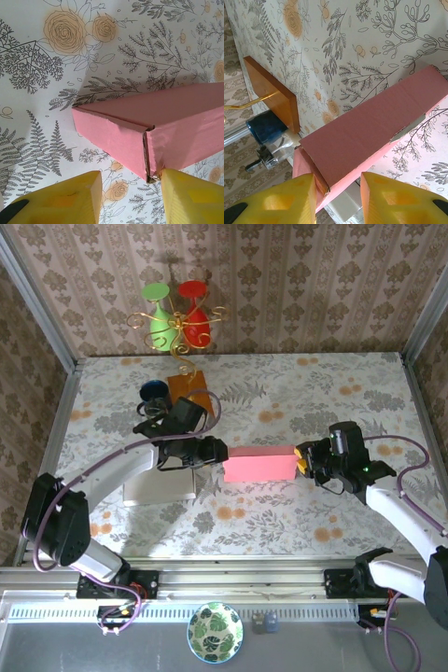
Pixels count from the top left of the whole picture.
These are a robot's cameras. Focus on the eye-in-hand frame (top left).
Could you estimate how much farther point <164, 46> is from the camera than point <11, 180>? Reply in plain English.
Answer:
The depth gap between point <11, 180> and the farther point <164, 46> is 55 mm.
I need to know: is point <142, 164> nearer the camera than point <158, 22> is? Write 1 for yes and 0 for no.
Answer:
1
Depth of point <76, 196> from the viewer? Reply in plain English.
Answer:
From the lens, point <76, 196> is about 70 mm away.
Find the distance between the box @ <201, 117> and the camera. Reply in plain English.
Answer:
The range from the camera to the box @ <201, 117> is 96 mm.
Which has the larger depth value, point <168, 172> or point <218, 64>? Reply in plain English.
Answer:
Of point <168, 172> and point <218, 64>, the more distant from the viewpoint is point <218, 64>.
